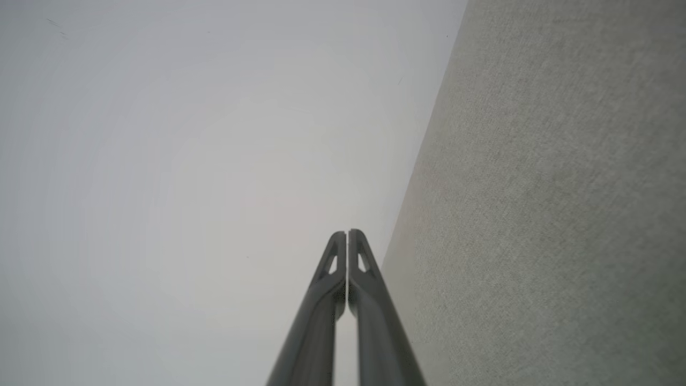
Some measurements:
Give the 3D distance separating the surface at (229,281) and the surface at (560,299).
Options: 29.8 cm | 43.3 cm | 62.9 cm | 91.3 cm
62.9 cm
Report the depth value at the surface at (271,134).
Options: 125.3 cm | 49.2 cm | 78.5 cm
49.2 cm
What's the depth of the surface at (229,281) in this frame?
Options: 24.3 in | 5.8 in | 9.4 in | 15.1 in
24.3 in
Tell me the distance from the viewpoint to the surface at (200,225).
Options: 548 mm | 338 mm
548 mm
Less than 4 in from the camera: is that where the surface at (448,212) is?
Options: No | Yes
No
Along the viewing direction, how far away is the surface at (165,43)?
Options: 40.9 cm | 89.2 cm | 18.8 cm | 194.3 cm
40.9 cm
